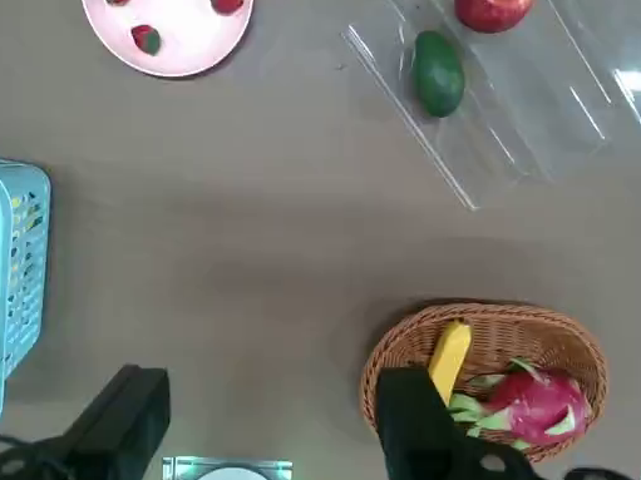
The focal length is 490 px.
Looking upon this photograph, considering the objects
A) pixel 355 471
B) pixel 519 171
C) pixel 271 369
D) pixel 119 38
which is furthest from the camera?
pixel 355 471

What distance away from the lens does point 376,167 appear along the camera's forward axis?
0.643 metres

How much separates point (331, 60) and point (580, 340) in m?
0.498

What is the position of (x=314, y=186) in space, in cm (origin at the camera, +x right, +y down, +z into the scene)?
(-0.9, -7.2, 64.3)

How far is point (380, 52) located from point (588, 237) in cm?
39.4

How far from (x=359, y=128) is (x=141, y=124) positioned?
0.916ft

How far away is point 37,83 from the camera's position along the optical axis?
58.0cm

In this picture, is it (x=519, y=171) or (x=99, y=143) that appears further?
(x=519, y=171)

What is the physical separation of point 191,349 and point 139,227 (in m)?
0.189

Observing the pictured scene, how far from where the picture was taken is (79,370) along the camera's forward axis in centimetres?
68.9

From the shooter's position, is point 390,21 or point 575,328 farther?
point 575,328

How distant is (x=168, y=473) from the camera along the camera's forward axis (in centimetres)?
74.7

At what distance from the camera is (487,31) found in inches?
18.82

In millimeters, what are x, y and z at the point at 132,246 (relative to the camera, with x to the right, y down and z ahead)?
(-253, 8, 646)

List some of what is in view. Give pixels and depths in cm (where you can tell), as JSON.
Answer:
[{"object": "green avocado", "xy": [438, 72], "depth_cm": 53.5}, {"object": "clear display platform", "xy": [555, 104]}, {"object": "brown wicker basket", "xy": [492, 336], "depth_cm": 71.0}, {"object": "light blue plastic basket", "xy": [29, 242], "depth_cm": 56.7}]

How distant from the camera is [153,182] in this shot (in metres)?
0.625

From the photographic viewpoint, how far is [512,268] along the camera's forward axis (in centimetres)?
69.8

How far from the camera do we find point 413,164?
646 millimetres
